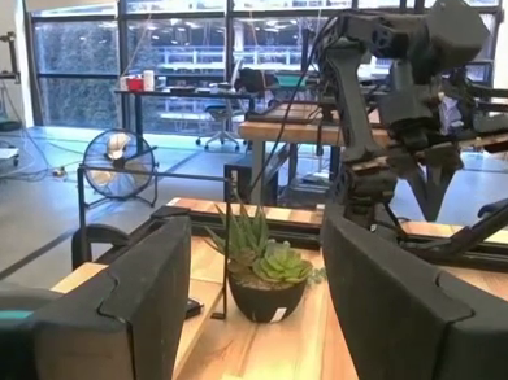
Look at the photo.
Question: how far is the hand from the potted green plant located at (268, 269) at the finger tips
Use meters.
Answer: 0.418 m

